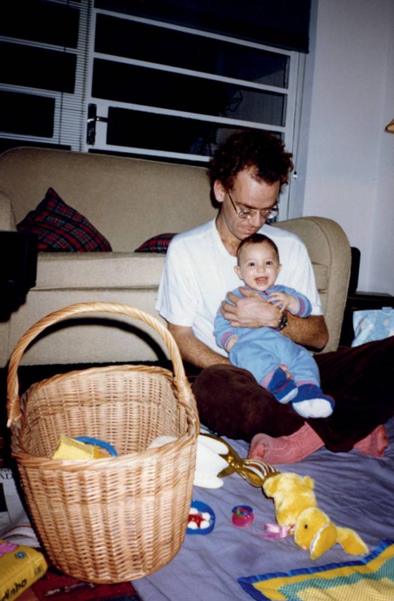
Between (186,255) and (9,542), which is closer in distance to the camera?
(9,542)

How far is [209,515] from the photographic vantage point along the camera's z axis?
0.91 m

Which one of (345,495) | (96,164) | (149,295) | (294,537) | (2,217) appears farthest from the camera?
(96,164)

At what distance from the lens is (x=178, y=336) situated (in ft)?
4.86

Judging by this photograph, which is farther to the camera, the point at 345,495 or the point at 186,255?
the point at 186,255

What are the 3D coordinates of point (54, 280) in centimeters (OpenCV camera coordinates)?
(-53, -7, 165)

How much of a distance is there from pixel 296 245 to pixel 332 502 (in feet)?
2.96

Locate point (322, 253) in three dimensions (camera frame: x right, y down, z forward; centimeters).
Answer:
(57, -21, 202)

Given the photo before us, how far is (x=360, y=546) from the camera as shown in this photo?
839 mm

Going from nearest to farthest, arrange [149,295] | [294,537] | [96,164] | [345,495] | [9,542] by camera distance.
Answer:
[9,542], [294,537], [345,495], [149,295], [96,164]

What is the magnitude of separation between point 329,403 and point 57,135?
2.59m

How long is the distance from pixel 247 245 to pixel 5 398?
972mm

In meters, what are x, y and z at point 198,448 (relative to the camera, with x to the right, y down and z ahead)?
(0.00, 0.35, 1.03)

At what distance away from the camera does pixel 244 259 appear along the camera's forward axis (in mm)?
1432

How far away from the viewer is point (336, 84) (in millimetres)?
3496

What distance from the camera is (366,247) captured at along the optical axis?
146 inches

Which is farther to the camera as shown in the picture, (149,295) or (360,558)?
(149,295)

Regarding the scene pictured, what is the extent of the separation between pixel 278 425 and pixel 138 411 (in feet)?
1.19

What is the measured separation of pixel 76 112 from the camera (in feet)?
9.75

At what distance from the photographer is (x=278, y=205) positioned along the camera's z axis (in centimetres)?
370

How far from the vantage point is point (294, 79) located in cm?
361

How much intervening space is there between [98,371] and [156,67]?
9.84 feet

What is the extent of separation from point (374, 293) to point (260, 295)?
1587mm
